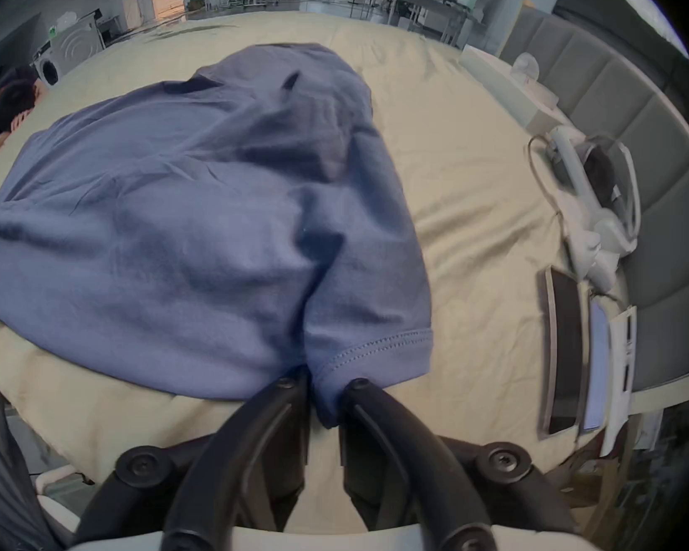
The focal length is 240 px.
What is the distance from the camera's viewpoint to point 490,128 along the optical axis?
276 mm

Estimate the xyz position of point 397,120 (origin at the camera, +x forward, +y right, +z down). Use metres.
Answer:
(0.219, 0.061, -0.167)

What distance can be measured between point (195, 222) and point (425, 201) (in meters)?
0.167

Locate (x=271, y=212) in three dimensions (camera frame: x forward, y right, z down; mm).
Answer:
(141, -45, -40)

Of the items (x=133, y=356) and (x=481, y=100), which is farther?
(x=481, y=100)

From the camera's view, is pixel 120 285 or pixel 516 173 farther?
pixel 516 173

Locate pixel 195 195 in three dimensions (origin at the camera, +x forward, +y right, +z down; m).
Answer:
(0.134, -0.100, -0.054)

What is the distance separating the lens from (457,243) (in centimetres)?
17.1

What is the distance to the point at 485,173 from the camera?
218 mm

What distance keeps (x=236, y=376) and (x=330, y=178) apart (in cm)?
14.2

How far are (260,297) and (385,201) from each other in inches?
3.82

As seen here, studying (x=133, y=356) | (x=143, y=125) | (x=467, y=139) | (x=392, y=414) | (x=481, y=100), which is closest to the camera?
(x=392, y=414)

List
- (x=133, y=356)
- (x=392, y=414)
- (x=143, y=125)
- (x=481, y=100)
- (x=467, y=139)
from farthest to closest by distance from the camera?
(x=481, y=100)
(x=467, y=139)
(x=143, y=125)
(x=133, y=356)
(x=392, y=414)

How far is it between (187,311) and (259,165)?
0.380 ft

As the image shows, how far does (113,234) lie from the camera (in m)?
0.112

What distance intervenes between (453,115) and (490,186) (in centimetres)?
13.2

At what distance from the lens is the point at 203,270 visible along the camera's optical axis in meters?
0.118

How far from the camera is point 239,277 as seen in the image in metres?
0.120

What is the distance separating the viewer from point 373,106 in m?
0.221

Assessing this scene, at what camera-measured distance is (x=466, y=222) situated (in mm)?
181

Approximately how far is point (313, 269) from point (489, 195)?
19.6cm

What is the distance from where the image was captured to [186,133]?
154 mm

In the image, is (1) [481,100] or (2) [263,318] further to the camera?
(1) [481,100]
